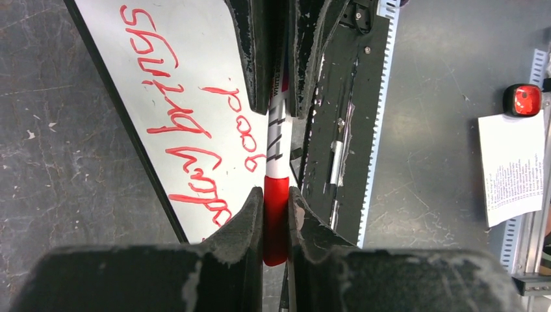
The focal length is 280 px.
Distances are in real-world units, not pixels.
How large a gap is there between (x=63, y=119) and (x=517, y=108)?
757 mm

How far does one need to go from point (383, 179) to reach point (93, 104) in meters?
0.45

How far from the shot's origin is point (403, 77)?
0.48 m

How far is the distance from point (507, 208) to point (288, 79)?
665 mm

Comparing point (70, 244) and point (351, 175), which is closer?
point (70, 244)

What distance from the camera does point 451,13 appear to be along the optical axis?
1.665 feet

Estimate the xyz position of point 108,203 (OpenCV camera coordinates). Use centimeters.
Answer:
(-22.4, 6.0, 36.3)

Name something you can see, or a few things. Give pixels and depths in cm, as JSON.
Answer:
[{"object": "red-and-white marker pen", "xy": [275, 144], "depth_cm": 11.5}, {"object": "paper sheet", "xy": [510, 166], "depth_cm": 56.0}, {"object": "red button", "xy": [523, 99], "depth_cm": 54.2}]

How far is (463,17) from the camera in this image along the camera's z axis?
51.6 cm

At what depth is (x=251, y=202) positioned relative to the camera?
4.55 inches

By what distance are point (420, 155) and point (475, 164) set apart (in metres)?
0.14

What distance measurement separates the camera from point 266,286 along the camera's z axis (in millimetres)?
434

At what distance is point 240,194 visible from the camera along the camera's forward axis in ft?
1.01

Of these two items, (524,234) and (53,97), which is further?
(524,234)

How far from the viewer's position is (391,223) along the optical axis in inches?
19.46

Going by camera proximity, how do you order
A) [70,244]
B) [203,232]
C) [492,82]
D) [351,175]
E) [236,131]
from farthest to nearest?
[492,82] → [351,175] → [70,244] → [236,131] → [203,232]

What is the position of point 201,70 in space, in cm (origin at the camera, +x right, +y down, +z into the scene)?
(-8.4, -9.3, 30.0)

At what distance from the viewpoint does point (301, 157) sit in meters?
0.44
